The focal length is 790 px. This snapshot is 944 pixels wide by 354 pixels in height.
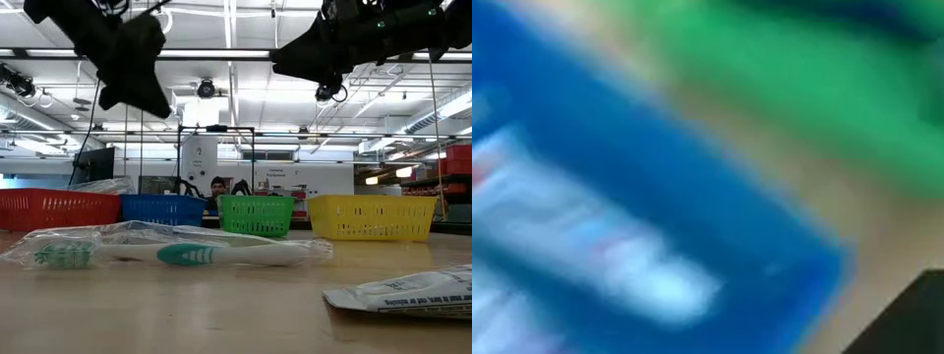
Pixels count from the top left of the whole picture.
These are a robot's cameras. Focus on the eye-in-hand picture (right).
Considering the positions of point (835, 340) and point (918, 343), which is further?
point (835, 340)

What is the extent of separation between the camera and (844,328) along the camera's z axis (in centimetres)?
27.0

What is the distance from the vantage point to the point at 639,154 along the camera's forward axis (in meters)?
0.261

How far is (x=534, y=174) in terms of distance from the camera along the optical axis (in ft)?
0.940

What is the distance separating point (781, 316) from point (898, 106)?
0.109 m

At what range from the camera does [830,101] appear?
24.3 cm

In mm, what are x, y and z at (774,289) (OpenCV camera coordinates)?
(22, 36, 258)

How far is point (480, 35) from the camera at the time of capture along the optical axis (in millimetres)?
278

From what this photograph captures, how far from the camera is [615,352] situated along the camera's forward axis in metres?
0.263

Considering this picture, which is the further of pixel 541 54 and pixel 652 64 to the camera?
pixel 652 64

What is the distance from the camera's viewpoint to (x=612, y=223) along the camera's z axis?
0.885ft

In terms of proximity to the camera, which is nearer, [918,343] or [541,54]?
[918,343]

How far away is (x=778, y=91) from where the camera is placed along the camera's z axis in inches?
10.03

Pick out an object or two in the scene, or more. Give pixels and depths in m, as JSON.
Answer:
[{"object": "blue bin", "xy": [480, 267], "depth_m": 0.276}, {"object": "green bin", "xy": [857, 10], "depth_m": 0.309}]

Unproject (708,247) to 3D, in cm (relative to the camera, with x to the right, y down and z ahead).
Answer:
(0.1, 2.3, 26.9)

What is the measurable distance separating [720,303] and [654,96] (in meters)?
0.087

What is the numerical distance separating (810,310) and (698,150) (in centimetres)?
5.6

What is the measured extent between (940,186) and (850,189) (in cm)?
3.9
